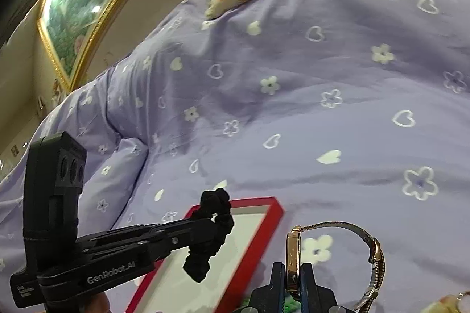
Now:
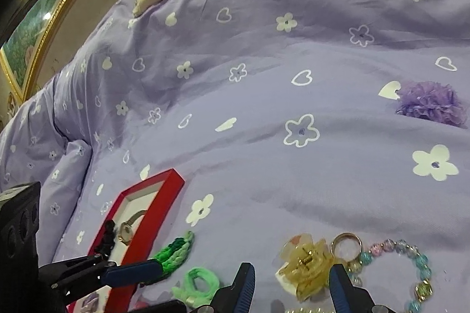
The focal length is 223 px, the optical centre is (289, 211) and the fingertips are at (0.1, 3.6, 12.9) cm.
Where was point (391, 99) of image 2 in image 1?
out of view
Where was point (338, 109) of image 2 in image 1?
[448, 164]
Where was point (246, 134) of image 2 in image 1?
[360, 175]
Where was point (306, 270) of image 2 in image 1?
out of view
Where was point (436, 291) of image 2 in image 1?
out of view
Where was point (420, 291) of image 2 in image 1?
out of view
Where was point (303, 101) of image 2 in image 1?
[411, 147]
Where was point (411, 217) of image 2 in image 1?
out of view
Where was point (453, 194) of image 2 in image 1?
out of view
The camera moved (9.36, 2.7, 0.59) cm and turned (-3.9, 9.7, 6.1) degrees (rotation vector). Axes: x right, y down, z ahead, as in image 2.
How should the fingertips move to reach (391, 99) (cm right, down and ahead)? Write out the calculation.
In image 1: out of view, so can't triangulate
Depth ≈ 23.6 cm
Right of the camera ≈ 12.9 cm
Down from the camera ≈ -14.2 cm
Offset = (right, down, depth) − fingertips = (12.9, -14.2, 23.6) − (0.1, 3.6, 12.9) = (12.8, -17.8, 10.7) cm
Between the fingers? no
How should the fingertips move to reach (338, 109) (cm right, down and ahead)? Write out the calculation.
In image 1: (448, 164)
Lens distortion: too large to triangulate
Depth ≈ 24.0 cm
Right of the camera ≈ 5.7 cm
Down from the camera ≈ -12.0 cm
Offset = (right, down, depth) − fingertips = (5.7, -12.0, 24.0) − (0.1, 3.6, 12.9) = (5.6, -15.6, 11.1) cm
Between the fingers? no
